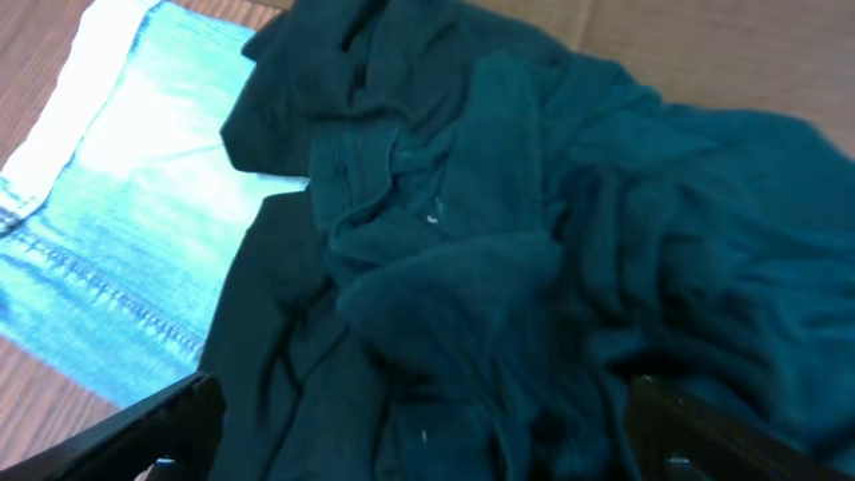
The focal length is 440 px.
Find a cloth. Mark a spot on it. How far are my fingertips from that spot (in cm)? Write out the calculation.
Where the fingertips would meet: at (422, 398), depth ≈ 9.5 cm
Cloth: at (116, 255), depth ≈ 24.2 cm
Ahead = object depth − fingertip depth = 24.2 − 9.5 = 14.7 cm
Right of the fingertips ≈ -17.3 cm
Down from the fingertips ≈ -2.5 cm
Straight-line distance = √(ahead² + right² + down²) = √(14.7² + (-17.3)² + (-2.5)²) = 22.8 cm
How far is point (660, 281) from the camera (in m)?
0.190
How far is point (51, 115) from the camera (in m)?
0.263
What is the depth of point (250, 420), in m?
0.195
